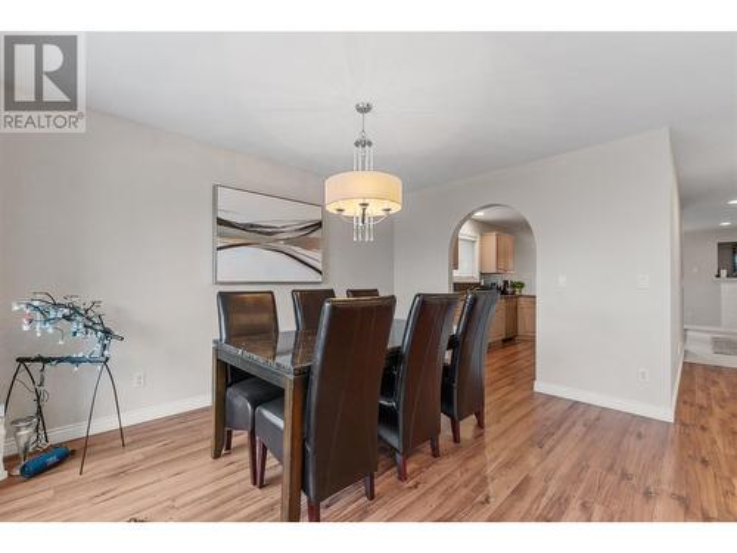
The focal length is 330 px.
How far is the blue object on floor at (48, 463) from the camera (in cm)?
189.1
